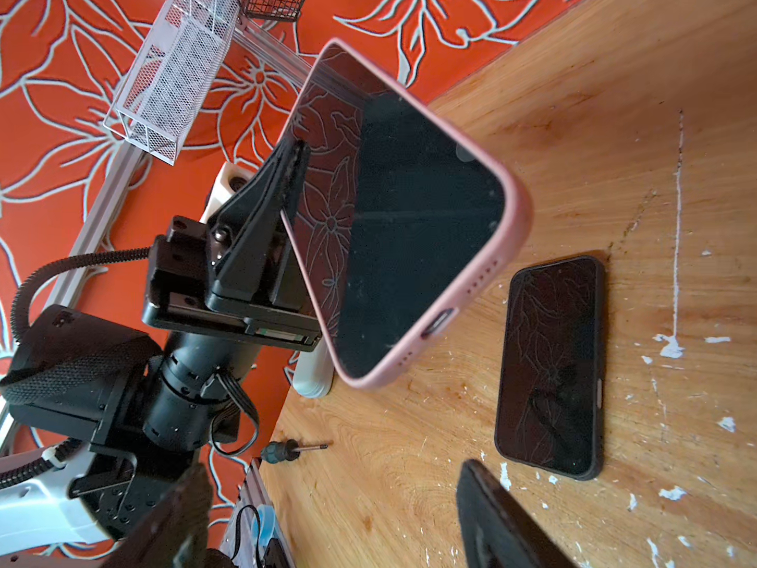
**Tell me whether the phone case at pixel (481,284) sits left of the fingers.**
nope

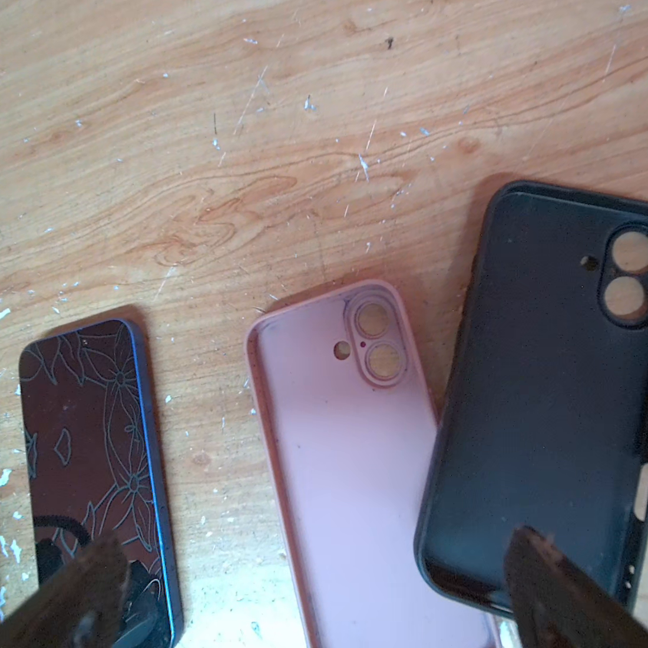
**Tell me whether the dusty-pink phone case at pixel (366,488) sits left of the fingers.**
nope

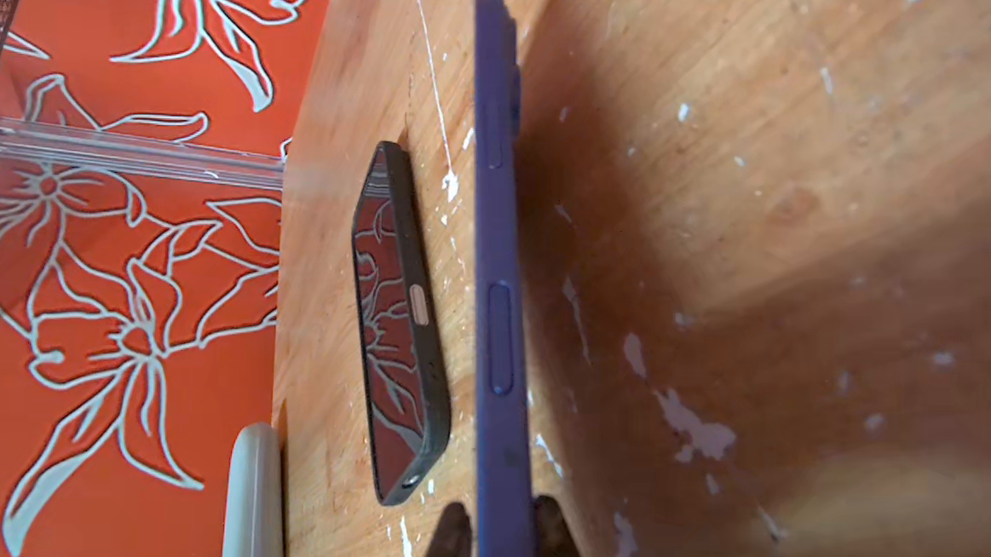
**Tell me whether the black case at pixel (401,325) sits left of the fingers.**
yep

